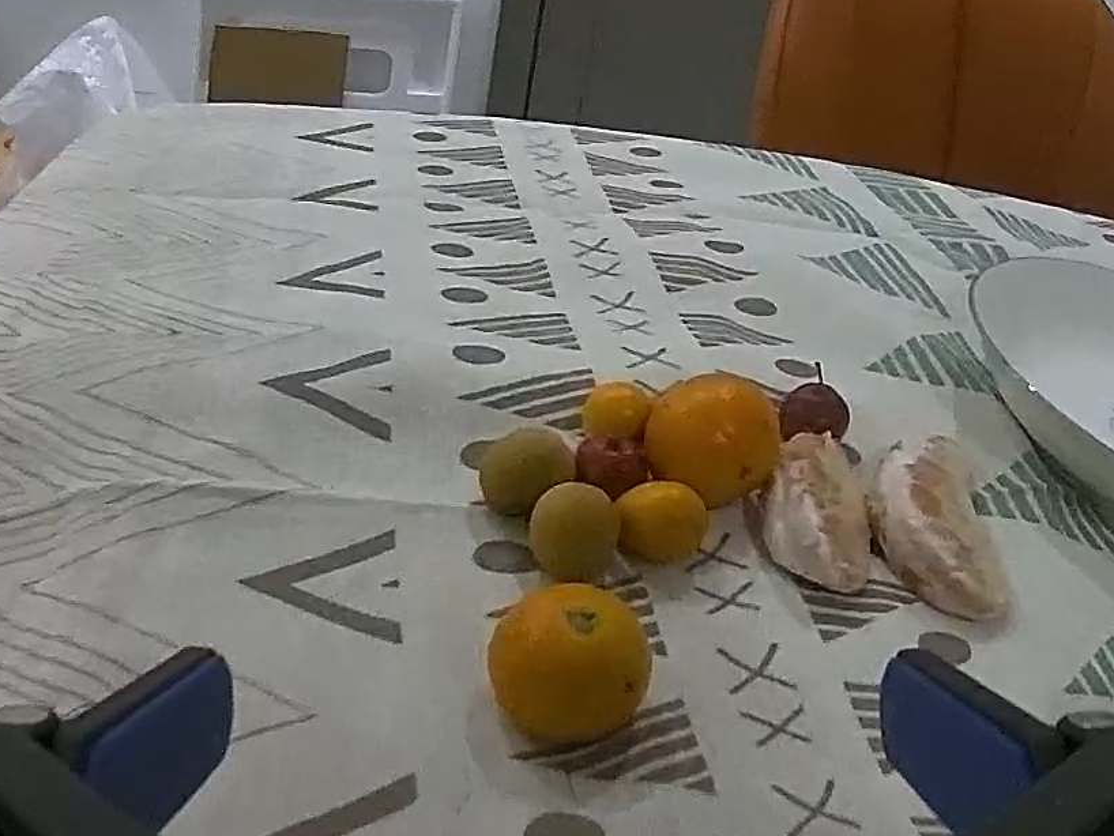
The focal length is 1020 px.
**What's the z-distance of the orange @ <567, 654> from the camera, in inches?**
The depth is 8.8 inches.

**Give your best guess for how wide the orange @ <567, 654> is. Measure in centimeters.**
3.8 centimeters or so.

